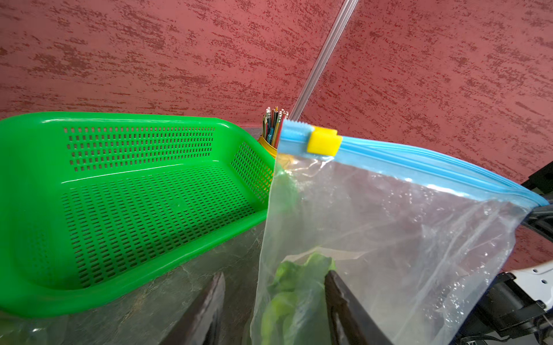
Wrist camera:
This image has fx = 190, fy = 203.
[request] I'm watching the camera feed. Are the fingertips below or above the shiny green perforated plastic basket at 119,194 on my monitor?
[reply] below
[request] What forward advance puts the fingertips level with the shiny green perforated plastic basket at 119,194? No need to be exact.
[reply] ~21cm
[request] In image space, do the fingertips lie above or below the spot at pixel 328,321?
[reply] above
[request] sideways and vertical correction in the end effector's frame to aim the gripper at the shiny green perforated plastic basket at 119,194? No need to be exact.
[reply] left 25cm, down 9cm
